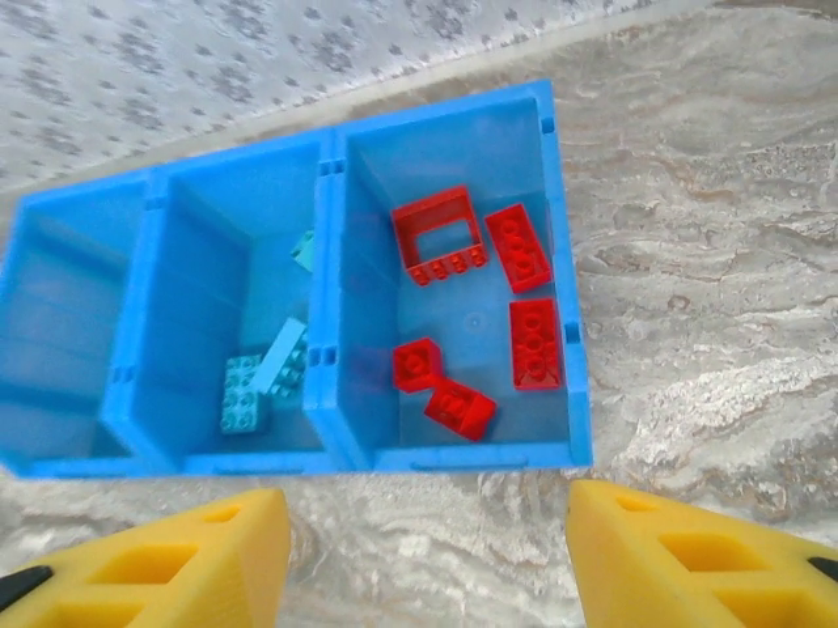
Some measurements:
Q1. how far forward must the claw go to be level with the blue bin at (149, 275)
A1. 0.281 meters.

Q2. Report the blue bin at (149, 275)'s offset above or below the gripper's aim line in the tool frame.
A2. 0.061 meters down.

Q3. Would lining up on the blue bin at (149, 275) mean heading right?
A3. no

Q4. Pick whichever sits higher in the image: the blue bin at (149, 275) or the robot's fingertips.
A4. The blue bin at (149, 275).

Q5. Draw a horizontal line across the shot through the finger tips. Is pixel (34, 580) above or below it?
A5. Below.

